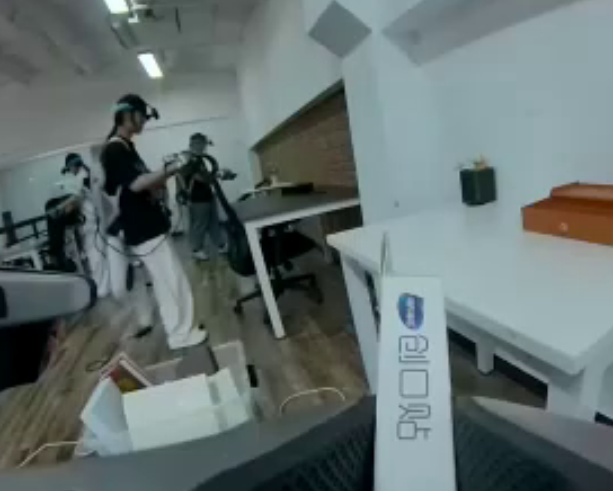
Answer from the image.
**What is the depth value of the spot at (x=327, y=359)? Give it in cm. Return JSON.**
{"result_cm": 190}

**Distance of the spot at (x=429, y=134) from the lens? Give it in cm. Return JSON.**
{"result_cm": 140}

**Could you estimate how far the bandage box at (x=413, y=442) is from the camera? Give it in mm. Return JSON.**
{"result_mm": 92}

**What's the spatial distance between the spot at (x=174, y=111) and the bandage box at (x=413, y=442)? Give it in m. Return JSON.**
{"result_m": 6.80}

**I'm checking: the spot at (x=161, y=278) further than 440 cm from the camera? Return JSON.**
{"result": false}

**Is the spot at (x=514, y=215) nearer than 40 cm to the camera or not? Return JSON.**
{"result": false}

